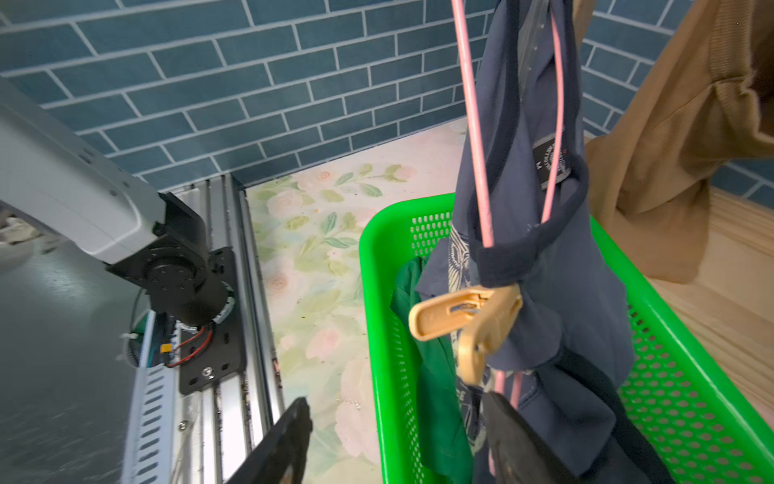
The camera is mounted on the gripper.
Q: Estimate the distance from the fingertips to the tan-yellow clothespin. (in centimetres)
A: 3.8 centimeters
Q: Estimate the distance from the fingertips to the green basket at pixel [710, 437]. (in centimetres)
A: 28.0 centimeters
